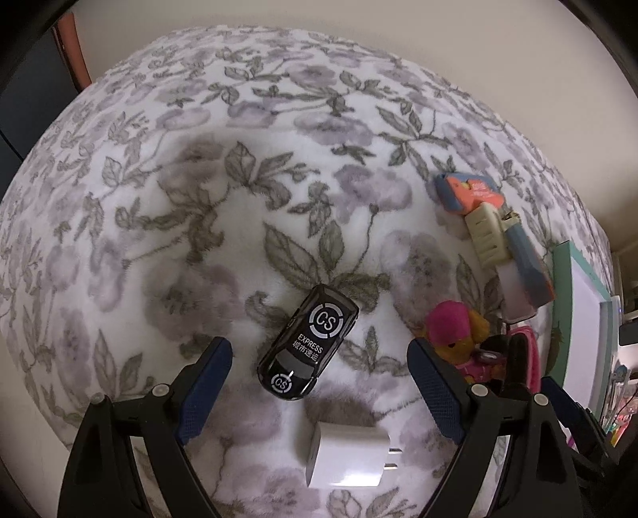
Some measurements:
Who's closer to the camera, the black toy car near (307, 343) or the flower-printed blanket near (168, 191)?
black toy car

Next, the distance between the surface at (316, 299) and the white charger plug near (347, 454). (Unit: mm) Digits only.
90

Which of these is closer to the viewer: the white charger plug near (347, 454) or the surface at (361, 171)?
white charger plug near (347, 454)

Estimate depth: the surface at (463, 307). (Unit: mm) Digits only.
133

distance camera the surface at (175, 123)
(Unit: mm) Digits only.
187

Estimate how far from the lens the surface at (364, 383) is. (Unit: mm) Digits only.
144

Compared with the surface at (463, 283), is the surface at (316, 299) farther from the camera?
No.

